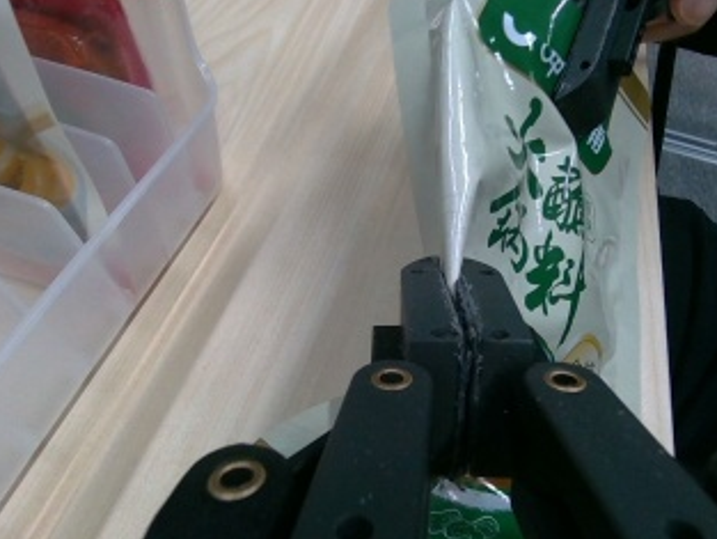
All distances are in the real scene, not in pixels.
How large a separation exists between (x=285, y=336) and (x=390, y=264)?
2.09 inches

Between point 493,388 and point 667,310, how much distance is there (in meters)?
0.254

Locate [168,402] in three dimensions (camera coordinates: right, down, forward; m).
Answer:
(-0.065, 0.046, 0.178)

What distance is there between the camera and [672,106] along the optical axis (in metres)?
1.262

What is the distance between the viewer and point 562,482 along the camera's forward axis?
0.058m

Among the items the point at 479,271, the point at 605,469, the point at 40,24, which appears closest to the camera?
the point at 605,469

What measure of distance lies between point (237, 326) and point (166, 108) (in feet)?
0.304

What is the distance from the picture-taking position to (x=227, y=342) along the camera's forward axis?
19.1 cm

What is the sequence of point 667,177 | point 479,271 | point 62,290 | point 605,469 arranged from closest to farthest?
1. point 605,469
2. point 479,271
3. point 62,290
4. point 667,177

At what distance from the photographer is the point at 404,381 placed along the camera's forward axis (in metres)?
0.070

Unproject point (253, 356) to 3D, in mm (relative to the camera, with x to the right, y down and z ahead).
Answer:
(-38, 32, 188)

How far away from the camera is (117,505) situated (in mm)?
159

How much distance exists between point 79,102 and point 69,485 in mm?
131

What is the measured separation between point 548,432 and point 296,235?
17.1 cm

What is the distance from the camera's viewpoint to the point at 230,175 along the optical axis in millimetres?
240

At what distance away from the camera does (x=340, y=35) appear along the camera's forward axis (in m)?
0.312

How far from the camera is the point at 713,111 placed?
1.260 m

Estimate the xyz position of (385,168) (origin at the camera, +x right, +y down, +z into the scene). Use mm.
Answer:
(14, -50, 245)

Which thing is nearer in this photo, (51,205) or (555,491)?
(555,491)

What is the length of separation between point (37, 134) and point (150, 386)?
0.289ft

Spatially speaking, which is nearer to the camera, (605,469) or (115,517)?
(605,469)

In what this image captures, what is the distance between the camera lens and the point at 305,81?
28.3cm
